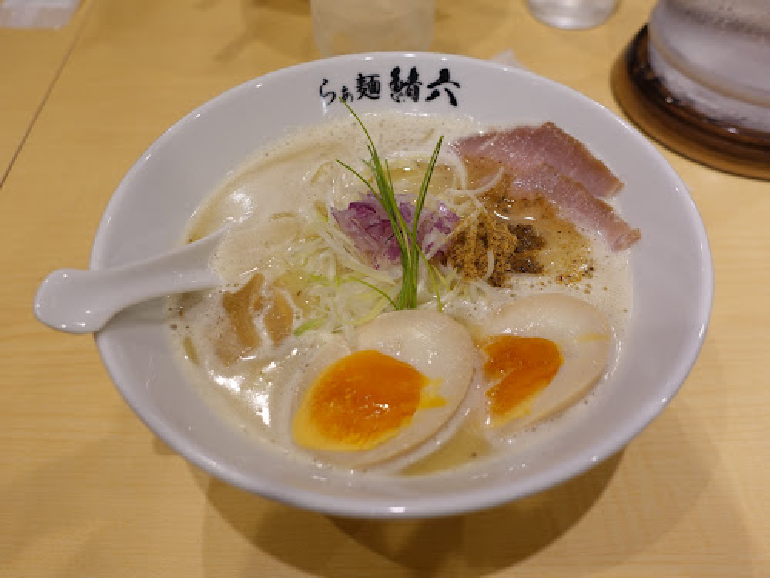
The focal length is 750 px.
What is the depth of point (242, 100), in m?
0.331
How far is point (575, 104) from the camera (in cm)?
32.3
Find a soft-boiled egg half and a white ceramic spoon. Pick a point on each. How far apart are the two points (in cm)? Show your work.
Soft-boiled egg half: at (384, 389), depth ≈ 25.0 cm
White ceramic spoon: at (122, 287), depth ≈ 25.7 cm
Offset across the image ≈ 9.5 cm
Depth offset = 25.7 - 25.0 = 0.7 cm
Straight-line distance = √(offset across the image² + depth offset²) = √(9.5² + 0.7²) = 9.5 cm
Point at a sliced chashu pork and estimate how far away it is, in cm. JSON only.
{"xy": [542, 153], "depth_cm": 33.1}
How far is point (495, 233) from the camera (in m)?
0.298
